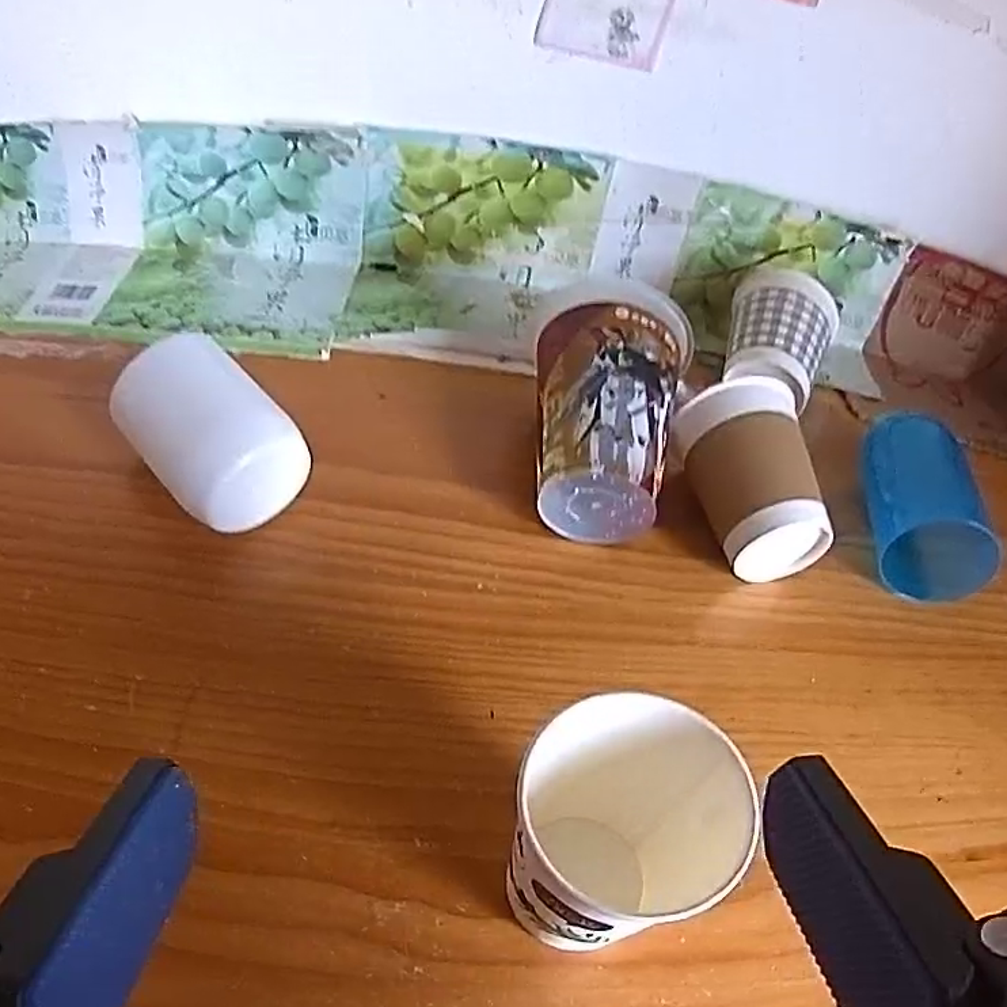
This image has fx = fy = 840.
1. If the white plastic cup @ column 201, row 425 stays put and the white paper cup @ column 639, row 810 is nudged sideways toward it, is the white paper cup @ column 639, row 810 nudged right or left?
left
2. Which of the white paper cup @ column 639, row 810 or the white plastic cup @ column 201, row 425 would a right-to-left scan of the image pass over first?
the white paper cup
3. Starting a slow downward pan at the top of the picture, which would a viewer see before the other: the white paper cup @ column 639, row 810 or the white plastic cup @ column 201, row 425?
the white plastic cup
4. If you set aside whichever of the blue cup @ column 941, row 547 and the white paper cup @ column 639, row 810 is farther from the camera, is the blue cup @ column 941, row 547 what remains?
no
5. Assuming the white paper cup @ column 639, row 810 and the blue cup @ column 941, row 547 were identical in real size, which would cover fewer pixels, the blue cup @ column 941, row 547 or the white paper cup @ column 639, row 810?
the blue cup
